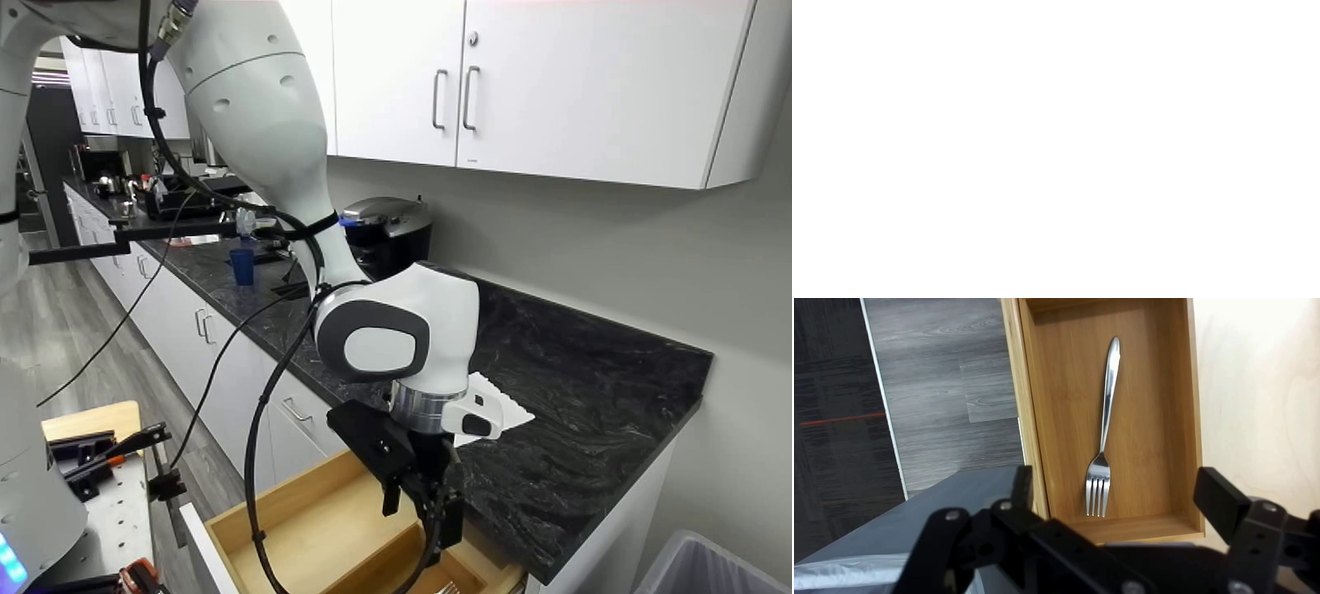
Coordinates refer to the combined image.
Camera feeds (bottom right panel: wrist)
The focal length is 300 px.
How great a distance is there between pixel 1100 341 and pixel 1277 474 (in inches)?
10.09

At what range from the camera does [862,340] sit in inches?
42.04

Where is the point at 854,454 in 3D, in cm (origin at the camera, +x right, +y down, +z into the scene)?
(-78.0, 2.7, 115.1)

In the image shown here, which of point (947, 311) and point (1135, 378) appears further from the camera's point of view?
point (947, 311)

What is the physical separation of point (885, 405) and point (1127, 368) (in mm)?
1058

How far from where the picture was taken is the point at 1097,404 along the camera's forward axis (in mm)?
338

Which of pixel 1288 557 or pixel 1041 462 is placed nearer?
pixel 1288 557

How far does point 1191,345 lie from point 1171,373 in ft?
0.17

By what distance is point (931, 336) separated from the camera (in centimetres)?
105.5

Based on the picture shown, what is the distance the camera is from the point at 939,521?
0.10 metres

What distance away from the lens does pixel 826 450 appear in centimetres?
115.5

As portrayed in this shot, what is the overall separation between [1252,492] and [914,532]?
560mm

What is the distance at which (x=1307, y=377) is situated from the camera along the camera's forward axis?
0.33 metres

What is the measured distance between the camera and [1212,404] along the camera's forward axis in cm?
34.2

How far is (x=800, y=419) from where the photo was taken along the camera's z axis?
1138 millimetres

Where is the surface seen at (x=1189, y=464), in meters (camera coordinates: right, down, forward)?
(0.135, 0.018, 0.312)

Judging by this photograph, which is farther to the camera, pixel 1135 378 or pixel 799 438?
pixel 799 438

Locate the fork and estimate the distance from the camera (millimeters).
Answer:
[1107,411], 335 millimeters
